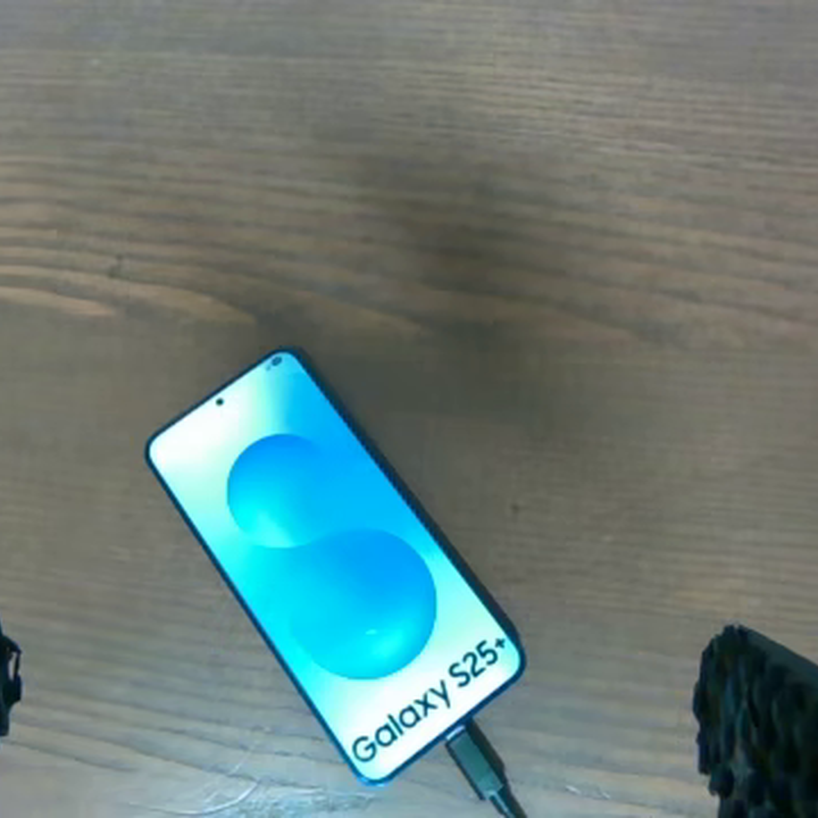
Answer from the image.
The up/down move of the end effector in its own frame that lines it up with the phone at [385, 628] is 117 mm down.
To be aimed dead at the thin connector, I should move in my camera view down.
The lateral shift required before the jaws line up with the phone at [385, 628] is 12 mm to the right.
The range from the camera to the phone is 268 mm.
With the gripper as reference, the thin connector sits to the right.
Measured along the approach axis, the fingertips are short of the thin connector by 111 mm.
